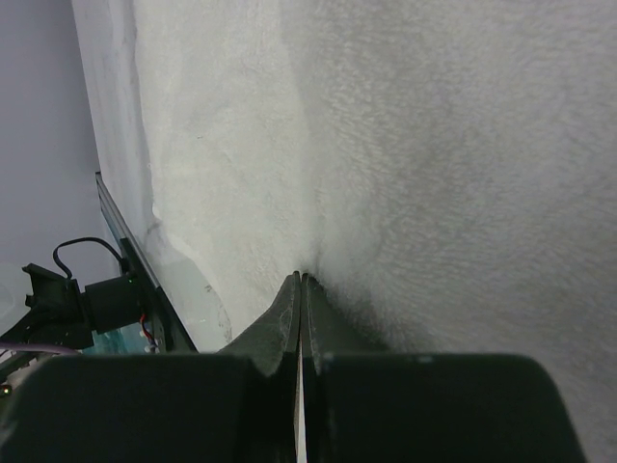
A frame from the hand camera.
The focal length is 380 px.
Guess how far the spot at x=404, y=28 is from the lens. Around 10 cm
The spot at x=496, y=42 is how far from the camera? Around 8 cm
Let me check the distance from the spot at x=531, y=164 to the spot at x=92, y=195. Around 77 cm
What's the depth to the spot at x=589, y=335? Around 8 cm
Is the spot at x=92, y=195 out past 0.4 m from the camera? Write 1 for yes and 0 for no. 1
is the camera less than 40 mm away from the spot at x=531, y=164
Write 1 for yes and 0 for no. 0
